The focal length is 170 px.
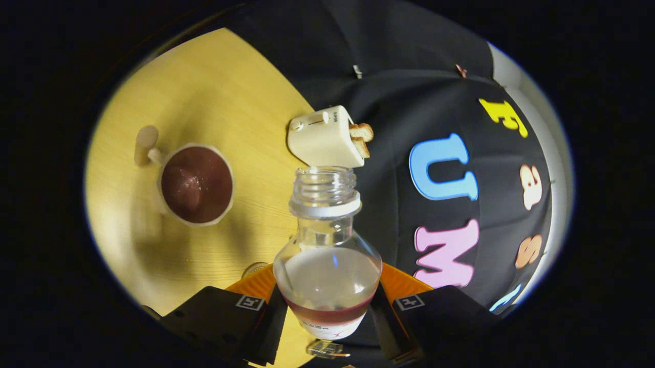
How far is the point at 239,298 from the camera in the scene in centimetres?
6.4

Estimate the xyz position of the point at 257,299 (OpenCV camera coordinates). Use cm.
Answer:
(-4.2, 7.0, 6.8)

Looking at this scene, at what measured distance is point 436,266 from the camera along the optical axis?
20.08 inches

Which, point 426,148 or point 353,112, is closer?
point 426,148

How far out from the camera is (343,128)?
373 millimetres

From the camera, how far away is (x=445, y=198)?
1.861 feet

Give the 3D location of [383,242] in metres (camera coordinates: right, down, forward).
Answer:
(0.207, 0.240, 0.625)

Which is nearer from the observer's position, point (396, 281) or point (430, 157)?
point (396, 281)

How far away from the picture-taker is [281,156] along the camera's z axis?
418mm

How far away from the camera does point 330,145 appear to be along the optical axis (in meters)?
0.393

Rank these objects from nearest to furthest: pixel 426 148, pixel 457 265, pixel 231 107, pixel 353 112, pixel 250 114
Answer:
pixel 231 107
pixel 250 114
pixel 457 265
pixel 426 148
pixel 353 112

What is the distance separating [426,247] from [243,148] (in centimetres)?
70.5

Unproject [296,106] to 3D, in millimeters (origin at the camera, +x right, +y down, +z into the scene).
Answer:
(-130, -354, 529)

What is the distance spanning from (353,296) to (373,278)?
0.059ft

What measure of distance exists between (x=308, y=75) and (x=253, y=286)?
119.6cm

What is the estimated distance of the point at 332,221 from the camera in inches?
3.16

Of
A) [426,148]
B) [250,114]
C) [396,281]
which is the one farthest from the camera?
[426,148]

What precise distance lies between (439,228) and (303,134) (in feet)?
2.028

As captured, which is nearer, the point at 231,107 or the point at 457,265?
the point at 231,107

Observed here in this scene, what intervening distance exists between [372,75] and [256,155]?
985 millimetres

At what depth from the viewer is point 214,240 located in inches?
8.10

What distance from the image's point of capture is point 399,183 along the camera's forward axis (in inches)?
25.97

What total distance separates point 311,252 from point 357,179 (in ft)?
2.192
